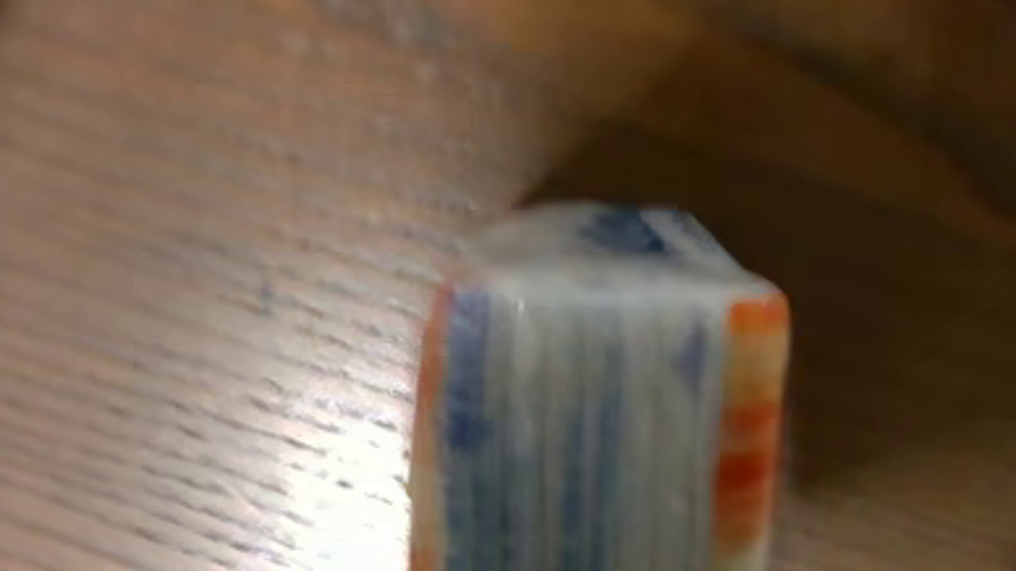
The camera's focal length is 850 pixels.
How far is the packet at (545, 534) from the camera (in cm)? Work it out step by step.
True size: about 2.7 cm
Edges: (415, 525), (765, 550)
Apparent size = sqrt((765 - 415)^2 + (550 - 525)^2) = 351 px
Depth = focal length * true size / apparent size = 850 * 2.7 / 351 = 6.5 cm
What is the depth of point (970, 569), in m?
0.115
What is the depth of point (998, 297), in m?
0.105
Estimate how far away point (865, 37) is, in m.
0.098
